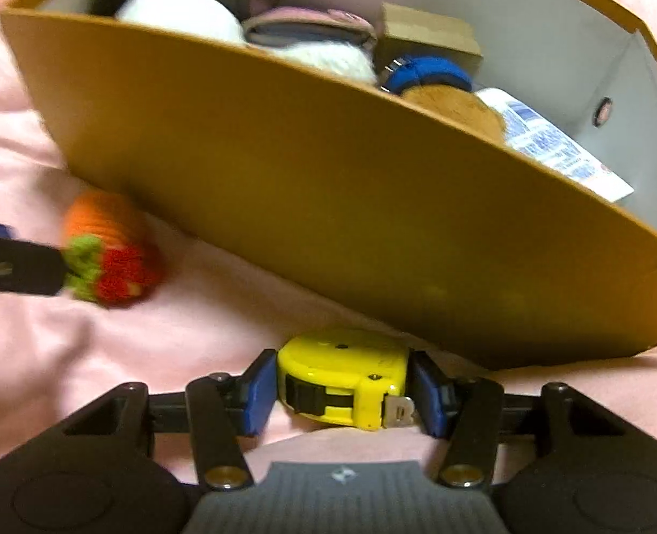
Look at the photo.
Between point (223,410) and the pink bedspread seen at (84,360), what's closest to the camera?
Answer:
point (223,410)
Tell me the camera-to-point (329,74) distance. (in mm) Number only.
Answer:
84
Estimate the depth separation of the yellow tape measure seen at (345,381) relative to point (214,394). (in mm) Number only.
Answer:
26
